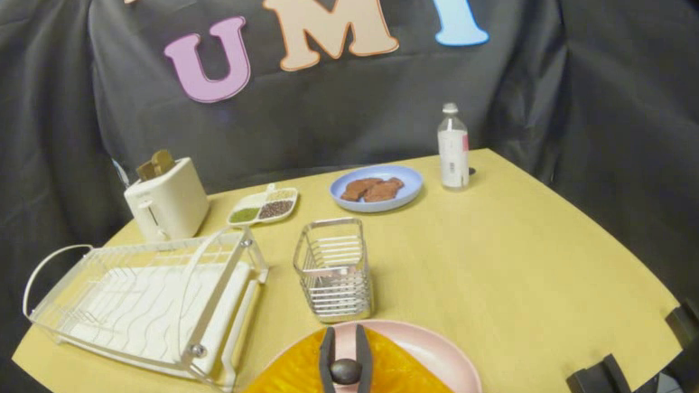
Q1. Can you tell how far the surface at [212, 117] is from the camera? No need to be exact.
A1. Around 0.84 metres.

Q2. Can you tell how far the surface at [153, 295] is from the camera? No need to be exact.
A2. Around 0.40 metres.

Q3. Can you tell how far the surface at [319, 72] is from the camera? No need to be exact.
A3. Around 0.79 metres.

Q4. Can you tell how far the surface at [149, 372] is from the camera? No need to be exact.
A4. Around 0.27 metres.

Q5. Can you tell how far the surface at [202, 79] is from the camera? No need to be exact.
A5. Around 0.78 metres.

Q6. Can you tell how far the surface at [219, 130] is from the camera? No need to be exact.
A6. Around 0.86 metres.

